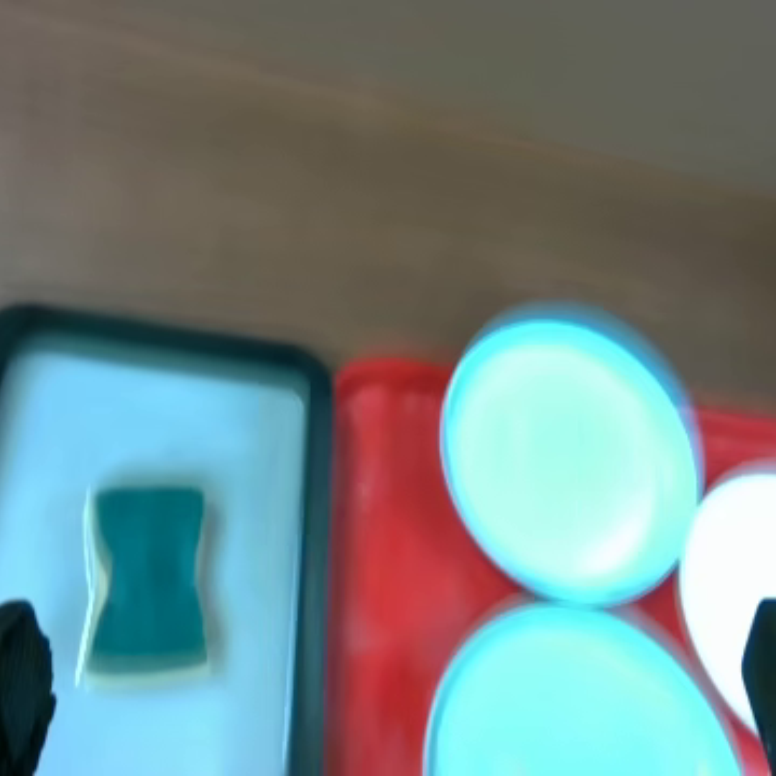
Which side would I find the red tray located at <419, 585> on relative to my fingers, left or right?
Right.
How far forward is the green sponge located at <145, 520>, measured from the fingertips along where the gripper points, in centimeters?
About 20.6 cm.
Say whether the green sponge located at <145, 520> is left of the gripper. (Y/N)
Y.
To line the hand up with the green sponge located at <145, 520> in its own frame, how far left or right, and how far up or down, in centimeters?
12.2 cm left, then 13.5 cm down.
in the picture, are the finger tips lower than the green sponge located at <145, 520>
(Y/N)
Y.
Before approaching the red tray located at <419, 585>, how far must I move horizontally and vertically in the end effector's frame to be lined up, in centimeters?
1.3 cm right, then 20.2 cm down.
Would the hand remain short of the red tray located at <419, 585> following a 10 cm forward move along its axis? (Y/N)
Y.
